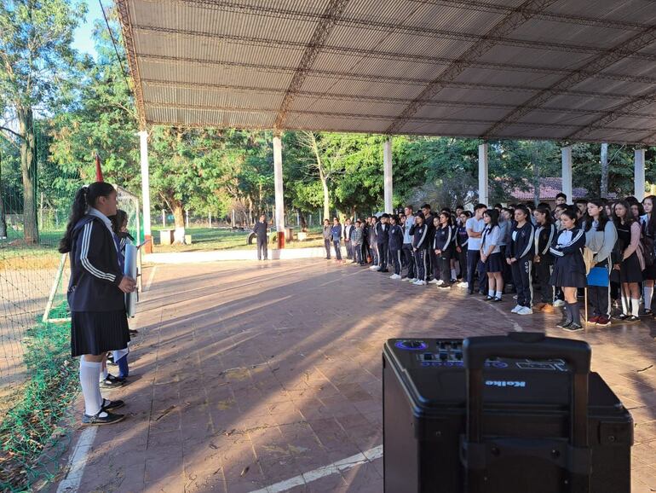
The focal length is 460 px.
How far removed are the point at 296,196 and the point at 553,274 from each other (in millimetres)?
25933

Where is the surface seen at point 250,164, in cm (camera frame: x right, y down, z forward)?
(-470, -496, 2750)

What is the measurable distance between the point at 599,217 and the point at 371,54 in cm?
958

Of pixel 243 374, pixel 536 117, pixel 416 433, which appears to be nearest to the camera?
pixel 416 433

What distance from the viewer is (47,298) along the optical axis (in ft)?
33.9

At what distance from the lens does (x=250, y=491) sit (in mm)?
2609

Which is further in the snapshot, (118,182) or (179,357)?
(118,182)

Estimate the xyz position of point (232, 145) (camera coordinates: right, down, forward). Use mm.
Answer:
(-5667, -5969, 26969)

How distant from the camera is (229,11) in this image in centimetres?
1173

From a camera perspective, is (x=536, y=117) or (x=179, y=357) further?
(x=536, y=117)

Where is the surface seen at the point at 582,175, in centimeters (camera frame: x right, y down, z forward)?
(1717, -480, 3080)

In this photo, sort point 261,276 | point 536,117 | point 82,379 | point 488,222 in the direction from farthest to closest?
point 536,117 → point 261,276 → point 488,222 → point 82,379

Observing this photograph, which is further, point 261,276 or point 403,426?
point 261,276

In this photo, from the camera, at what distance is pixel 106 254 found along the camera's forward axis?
345 cm

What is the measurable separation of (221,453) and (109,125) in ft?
79.4

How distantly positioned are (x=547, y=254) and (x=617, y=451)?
7.46 metres

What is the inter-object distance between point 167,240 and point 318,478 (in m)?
27.0

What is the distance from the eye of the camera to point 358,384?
14.0 ft

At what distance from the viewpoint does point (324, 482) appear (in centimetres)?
270

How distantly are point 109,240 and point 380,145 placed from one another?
2536cm

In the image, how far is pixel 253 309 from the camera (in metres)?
7.95

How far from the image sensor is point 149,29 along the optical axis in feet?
40.0

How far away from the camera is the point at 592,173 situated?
2980 cm
